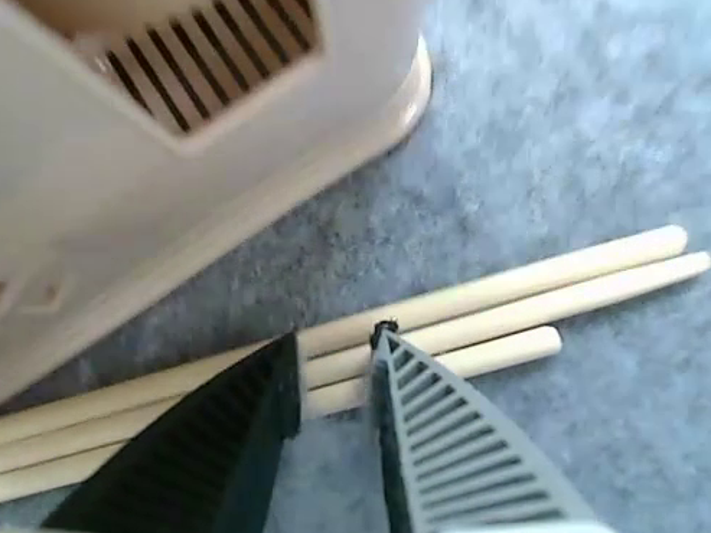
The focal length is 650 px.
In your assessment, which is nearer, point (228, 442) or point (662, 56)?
point (228, 442)

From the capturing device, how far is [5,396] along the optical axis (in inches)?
5.28

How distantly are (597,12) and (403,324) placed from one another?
79mm

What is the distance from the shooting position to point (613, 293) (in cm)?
13.1

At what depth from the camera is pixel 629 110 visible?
5.49 inches

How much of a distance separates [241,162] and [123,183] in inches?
0.96

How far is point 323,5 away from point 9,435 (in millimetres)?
113

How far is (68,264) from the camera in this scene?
96mm

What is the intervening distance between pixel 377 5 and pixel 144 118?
0.107ft

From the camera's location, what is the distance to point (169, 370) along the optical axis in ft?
0.442

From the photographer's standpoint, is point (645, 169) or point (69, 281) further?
point (645, 169)

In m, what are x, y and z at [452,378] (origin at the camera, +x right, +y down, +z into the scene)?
(0.017, 0.019, 0.114)

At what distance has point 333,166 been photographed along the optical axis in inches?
5.37

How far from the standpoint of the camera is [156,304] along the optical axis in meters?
0.139

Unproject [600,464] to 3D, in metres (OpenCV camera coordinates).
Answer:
(0.048, 0.039, 0.131)

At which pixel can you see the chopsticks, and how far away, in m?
(506, 296), 0.132 m

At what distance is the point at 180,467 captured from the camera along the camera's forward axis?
0.308 feet

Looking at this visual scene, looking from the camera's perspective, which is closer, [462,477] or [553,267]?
[462,477]
